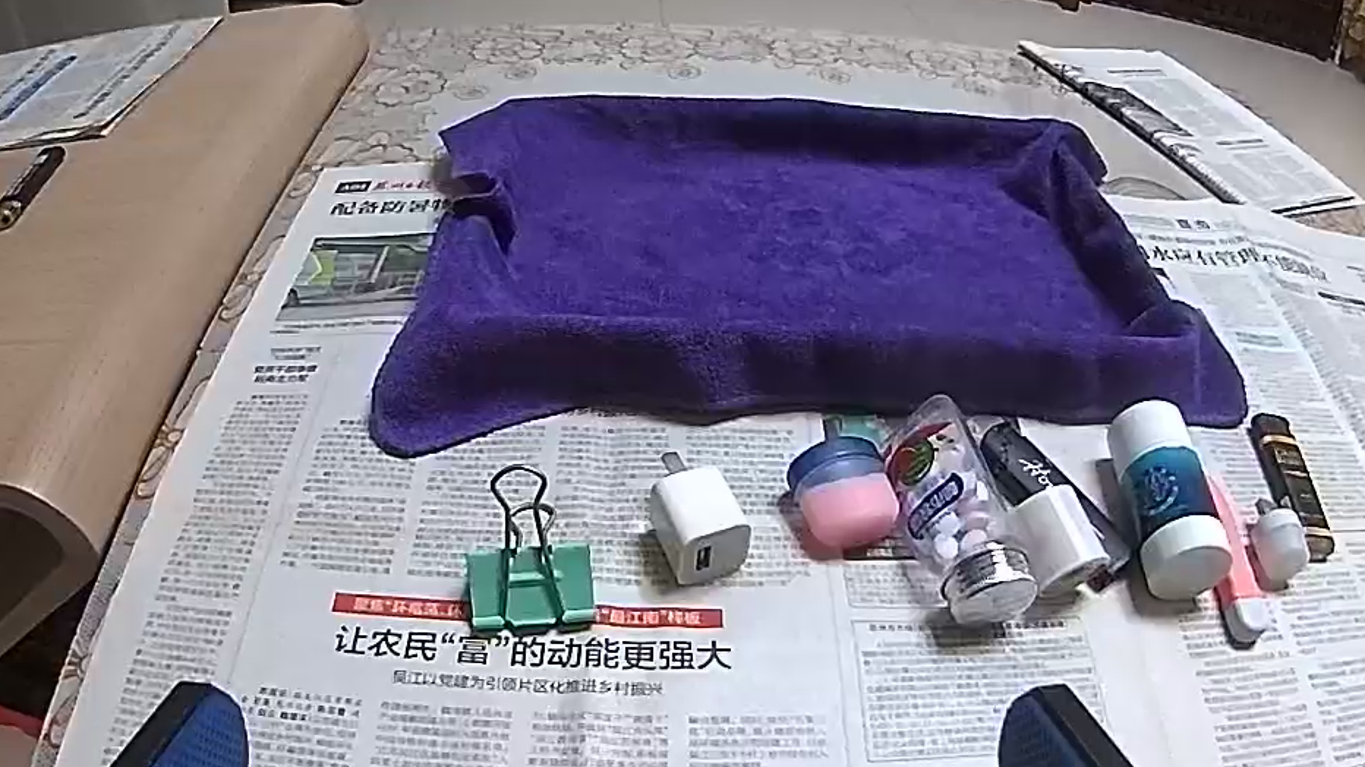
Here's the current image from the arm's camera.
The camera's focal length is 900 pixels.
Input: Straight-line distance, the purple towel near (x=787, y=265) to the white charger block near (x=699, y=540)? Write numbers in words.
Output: Nineteen centimetres.
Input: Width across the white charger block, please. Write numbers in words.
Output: Three centimetres.
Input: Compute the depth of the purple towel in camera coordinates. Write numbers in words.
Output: Forty-three centimetres.
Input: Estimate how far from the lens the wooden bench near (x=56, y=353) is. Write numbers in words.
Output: Thirty-three centimetres.
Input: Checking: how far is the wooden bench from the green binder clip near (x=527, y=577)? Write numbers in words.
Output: Twenty-three centimetres.
